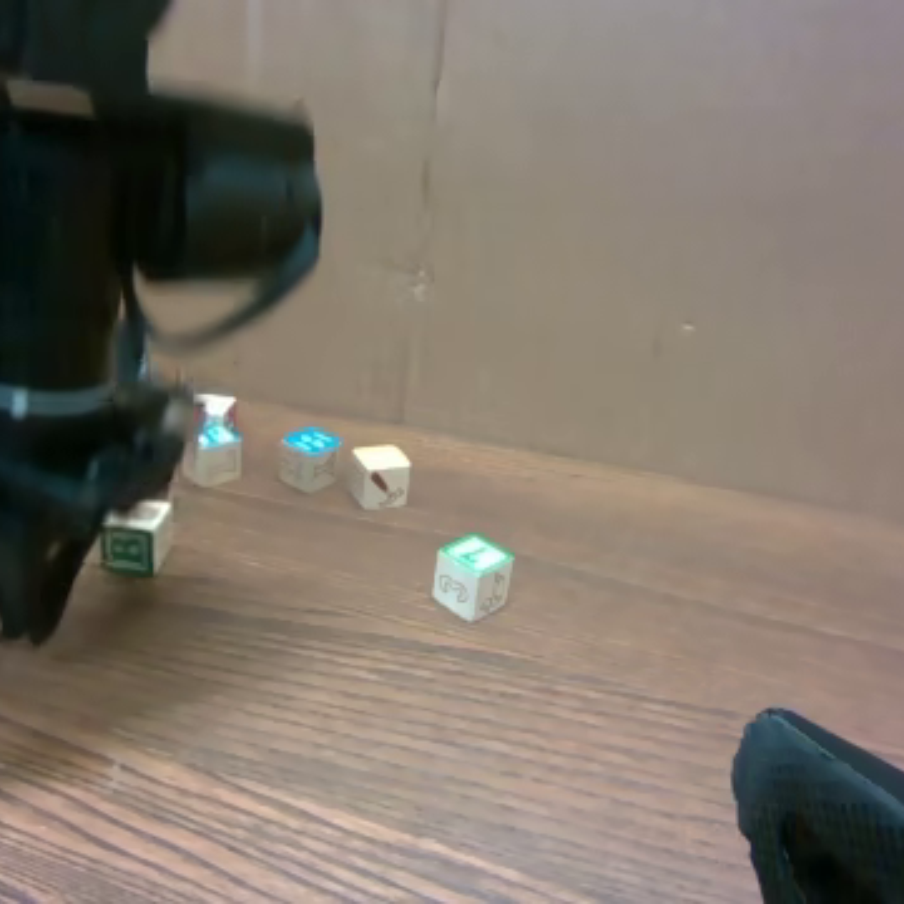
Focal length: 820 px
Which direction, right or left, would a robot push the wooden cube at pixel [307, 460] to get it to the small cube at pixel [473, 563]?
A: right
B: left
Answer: A
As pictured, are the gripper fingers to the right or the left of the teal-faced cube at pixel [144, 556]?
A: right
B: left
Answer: A
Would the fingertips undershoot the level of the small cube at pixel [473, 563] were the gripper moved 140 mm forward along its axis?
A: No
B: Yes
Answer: B
